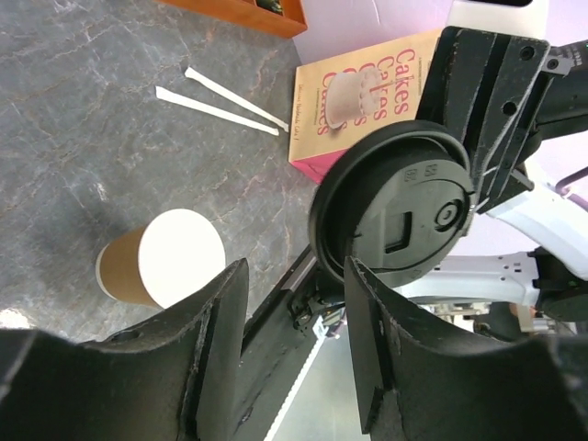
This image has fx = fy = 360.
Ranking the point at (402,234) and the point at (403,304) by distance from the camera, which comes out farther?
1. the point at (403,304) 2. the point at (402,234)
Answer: 2
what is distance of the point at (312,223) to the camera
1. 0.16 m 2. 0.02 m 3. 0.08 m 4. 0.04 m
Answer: 1
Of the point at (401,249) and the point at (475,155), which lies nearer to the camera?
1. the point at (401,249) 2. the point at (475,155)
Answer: 1
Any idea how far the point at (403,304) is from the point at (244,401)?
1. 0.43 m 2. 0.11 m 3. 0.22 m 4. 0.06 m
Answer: 1
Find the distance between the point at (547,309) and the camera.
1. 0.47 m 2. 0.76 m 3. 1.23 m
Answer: 1
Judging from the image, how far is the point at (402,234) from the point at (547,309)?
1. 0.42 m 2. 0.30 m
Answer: 1
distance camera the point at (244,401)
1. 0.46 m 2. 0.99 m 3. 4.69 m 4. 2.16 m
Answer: 1
